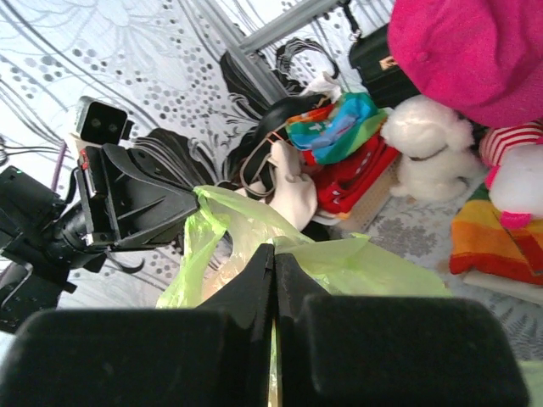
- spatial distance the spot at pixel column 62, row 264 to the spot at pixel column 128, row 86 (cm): 56.4
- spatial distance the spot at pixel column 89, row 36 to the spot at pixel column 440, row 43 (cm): 67.0
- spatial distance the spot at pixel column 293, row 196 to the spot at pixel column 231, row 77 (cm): 40.6
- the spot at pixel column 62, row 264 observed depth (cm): 29.1
